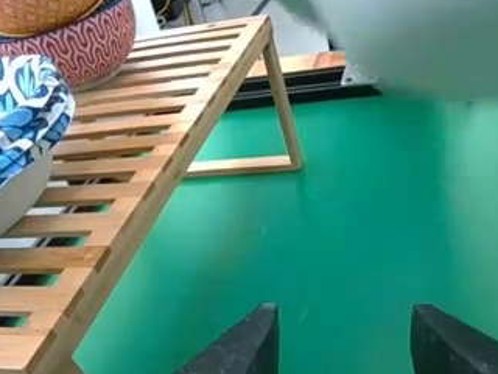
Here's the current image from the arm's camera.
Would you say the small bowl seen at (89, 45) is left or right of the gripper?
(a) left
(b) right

a

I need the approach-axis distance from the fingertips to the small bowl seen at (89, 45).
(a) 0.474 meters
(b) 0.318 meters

b

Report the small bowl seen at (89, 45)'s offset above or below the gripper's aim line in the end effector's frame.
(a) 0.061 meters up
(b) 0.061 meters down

a

